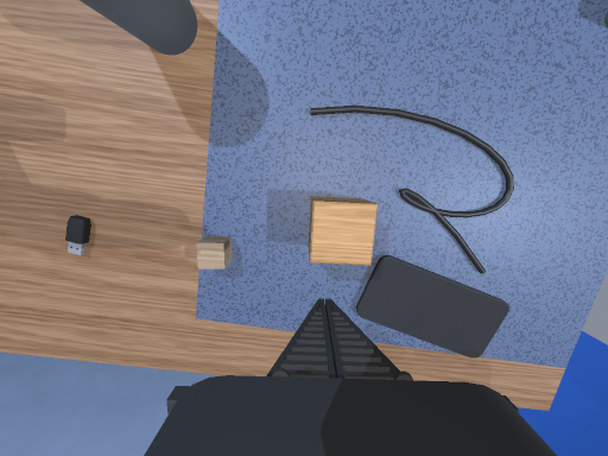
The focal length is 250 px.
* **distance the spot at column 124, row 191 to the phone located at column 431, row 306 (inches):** 12.2
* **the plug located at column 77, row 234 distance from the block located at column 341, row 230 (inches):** 9.2
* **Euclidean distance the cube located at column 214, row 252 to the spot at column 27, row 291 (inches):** 8.0
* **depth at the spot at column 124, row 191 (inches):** 8.9
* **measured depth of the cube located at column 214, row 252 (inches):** 8.5
